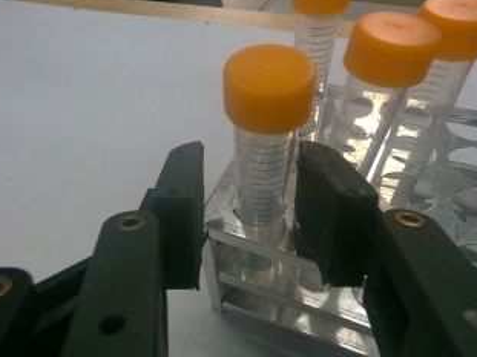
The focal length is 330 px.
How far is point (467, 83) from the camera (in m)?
0.290
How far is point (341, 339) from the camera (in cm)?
13.8
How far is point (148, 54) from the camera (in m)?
0.355
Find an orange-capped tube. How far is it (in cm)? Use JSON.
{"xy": [269, 72], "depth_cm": 7.2}
